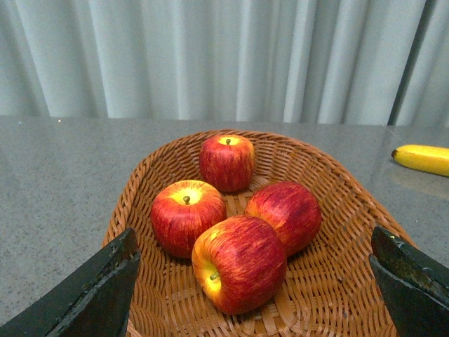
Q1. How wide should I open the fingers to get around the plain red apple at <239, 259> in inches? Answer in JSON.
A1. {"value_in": 2.8}

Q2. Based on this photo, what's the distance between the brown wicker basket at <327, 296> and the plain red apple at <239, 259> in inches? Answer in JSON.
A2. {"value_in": 3.9}

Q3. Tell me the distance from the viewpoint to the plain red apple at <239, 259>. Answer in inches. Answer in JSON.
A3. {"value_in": 7.6}

